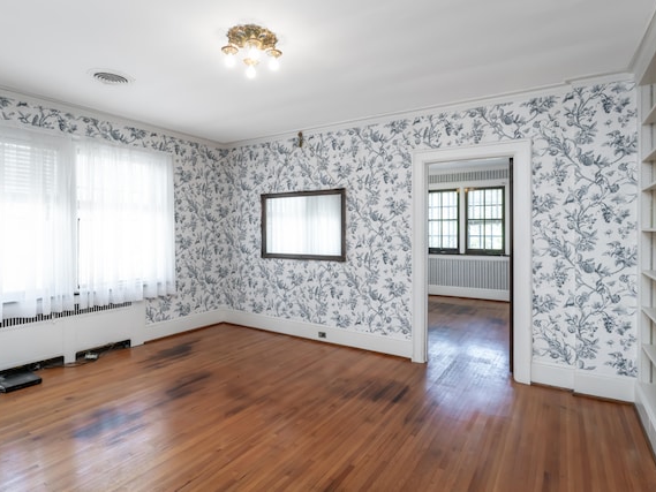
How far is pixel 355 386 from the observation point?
3.44 metres

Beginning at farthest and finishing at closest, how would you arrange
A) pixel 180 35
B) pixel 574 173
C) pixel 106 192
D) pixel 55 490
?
pixel 106 192, pixel 574 173, pixel 180 35, pixel 55 490

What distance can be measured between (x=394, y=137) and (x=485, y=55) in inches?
58.5

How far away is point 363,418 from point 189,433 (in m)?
1.23

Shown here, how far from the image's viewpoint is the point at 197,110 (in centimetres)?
406

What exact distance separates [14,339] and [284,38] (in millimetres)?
3619

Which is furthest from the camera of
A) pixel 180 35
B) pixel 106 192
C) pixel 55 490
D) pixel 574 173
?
pixel 106 192

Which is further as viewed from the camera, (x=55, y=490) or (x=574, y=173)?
(x=574, y=173)

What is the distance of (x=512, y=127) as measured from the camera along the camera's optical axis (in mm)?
3613

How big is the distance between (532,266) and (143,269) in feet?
13.8

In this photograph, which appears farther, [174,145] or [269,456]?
[174,145]

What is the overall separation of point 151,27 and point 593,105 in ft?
11.2

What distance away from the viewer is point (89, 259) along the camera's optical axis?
161 inches

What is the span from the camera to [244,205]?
5.57 m

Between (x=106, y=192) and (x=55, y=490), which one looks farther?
(x=106, y=192)

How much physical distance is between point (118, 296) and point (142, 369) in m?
0.98

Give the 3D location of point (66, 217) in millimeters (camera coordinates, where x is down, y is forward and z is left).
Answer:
(-292, 3856, 2657)

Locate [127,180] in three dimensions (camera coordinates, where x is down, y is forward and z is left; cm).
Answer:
(-76, 442, 233)

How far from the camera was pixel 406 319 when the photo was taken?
422cm

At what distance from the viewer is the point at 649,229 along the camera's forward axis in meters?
2.74

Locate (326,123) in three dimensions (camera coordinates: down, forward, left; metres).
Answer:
(-1.46, 4.61, 0.02)

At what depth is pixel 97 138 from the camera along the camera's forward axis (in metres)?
4.15

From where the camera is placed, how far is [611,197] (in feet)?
10.5
